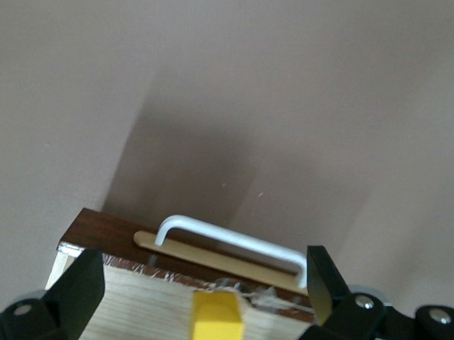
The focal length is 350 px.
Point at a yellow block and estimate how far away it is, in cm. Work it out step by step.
Position in the image: (215, 315)
Edge pixels: (191, 315), (239, 315)
Size in pixels = 239 - 191 = 48 px
Physical size ≈ 4.8 cm
Depth = focal length * physical size / size in pixels = 350 * 4.8 / 48 = 35.0 cm
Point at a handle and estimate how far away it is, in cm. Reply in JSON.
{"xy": [174, 222], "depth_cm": 33.3}
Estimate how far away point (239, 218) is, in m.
0.498
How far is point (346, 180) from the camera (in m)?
0.504
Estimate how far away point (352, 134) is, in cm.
48.9
